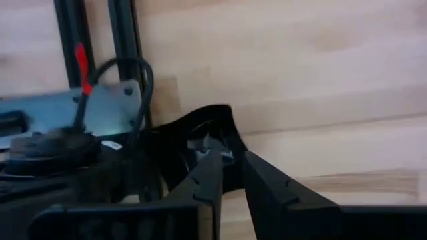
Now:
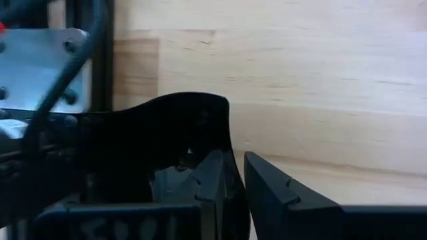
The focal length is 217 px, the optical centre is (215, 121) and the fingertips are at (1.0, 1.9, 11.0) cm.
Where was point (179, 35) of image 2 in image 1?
[189, 73]
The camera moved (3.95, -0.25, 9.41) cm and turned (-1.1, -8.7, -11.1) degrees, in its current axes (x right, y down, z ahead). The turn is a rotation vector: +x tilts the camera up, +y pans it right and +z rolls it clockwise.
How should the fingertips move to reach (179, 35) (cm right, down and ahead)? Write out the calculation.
In image 1: (189, 73)
Lens distortion: small
With the camera's turn undone = (189, 73) rotated by (1.1, 8.7, 11.1) degrees = (232, 68)
Disparity in x = 232 - 179 = 53 px
Pixels from centre = 232 - 215 = 17 px
Depth = (focal length × move right - pixels from centre × move ahead) / disparity = (217 × 3.95 - 17 × 9.41) / 53 = (857.15 - 159.97) / 53 = 697.18 / 53 = 13.2 cm
Right of the camera = (x - centre x) × depth / focal length = (179 - 215) × 13.2 / 217 = -2.2 cm
Down from the camera = (y - centre y) × depth / focal length = (35 - 121) × 13.2 / 217 = -5.2 cm
From the fingertips = (right, down, depth) - fingertips = (-2.2, -5.2, 13.2) - (1.0, 1.9, 11.0) = (-3.2, -7.1, 2.2) cm
Between the fingers? no
